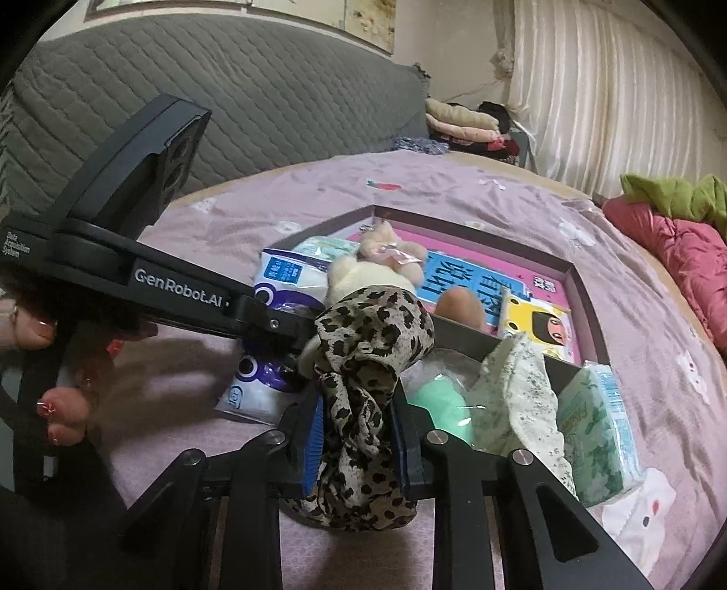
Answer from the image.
From the lens, the floral cloth at (514, 390) is about 11.7 cm away.
From the lens, the yellow cartoon pack at (536, 327) is about 19.3 cm away.
From the lens, the bunched leopard-print cloth at (368, 345) is about 9.8 cm away.
From the lens, the tissue pack at (282, 277) is about 16.6 cm away.
From the lens, the spot at (446, 95) is about 196.7 cm away.
From the lens, the spot at (346, 335) is about 10.5 cm away.
From where the picture was taken, the spot at (361, 470) is about 8.8 cm away.
Comparing the spot at (491, 447) with the spot at (164, 315), the nearer to the camera is the spot at (164, 315).
